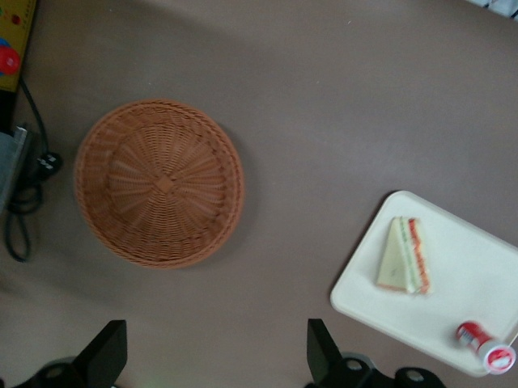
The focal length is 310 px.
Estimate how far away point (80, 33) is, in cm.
54.9
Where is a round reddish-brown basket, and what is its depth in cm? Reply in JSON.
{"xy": [159, 182], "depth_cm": 57.1}
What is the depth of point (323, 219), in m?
0.597
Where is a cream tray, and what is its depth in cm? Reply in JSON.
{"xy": [473, 278], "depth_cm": 61.1}
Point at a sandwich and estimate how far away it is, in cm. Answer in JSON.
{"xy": [405, 255], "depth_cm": 58.2}
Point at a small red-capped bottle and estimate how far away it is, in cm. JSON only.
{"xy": [486, 346], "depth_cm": 57.1}
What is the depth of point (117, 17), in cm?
54.6
